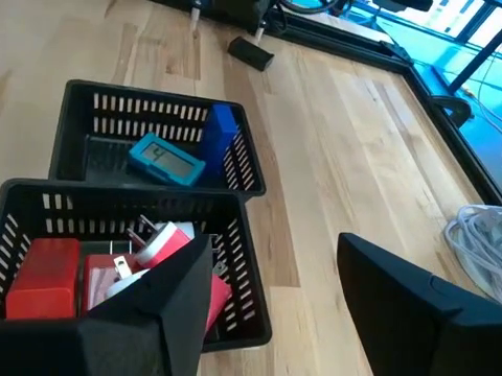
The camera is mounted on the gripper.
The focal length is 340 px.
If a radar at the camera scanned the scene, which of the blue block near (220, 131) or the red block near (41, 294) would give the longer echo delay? the blue block
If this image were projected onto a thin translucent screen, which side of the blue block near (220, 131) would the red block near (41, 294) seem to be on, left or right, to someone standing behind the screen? right
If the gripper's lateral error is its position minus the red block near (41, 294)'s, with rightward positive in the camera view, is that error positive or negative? positive
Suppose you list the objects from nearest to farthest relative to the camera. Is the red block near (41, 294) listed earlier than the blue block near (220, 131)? yes
